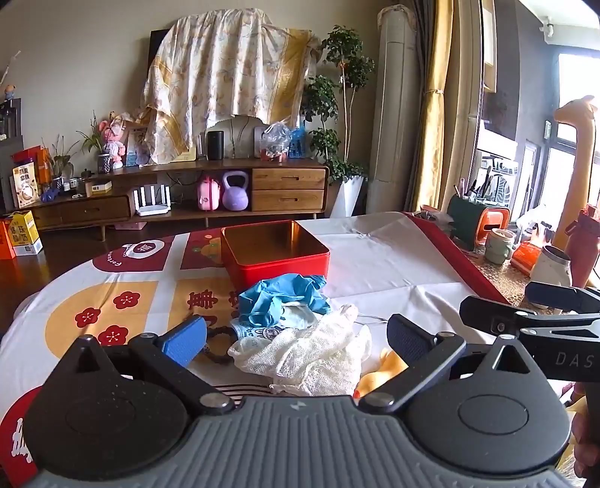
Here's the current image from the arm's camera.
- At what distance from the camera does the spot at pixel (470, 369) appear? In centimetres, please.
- I'd estimate 7.9 centimetres.
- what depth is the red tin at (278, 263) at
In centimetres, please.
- Roughly 48.4 centimetres.
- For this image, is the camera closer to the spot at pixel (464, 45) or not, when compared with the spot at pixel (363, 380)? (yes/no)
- No.
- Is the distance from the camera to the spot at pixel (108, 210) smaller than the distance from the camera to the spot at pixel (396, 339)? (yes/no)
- No.
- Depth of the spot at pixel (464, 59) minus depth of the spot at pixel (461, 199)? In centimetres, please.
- The spot at pixel (464, 59) sits 60.8 centimetres further back.
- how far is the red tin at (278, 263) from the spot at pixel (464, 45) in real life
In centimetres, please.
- I'd say 203.9 centimetres.
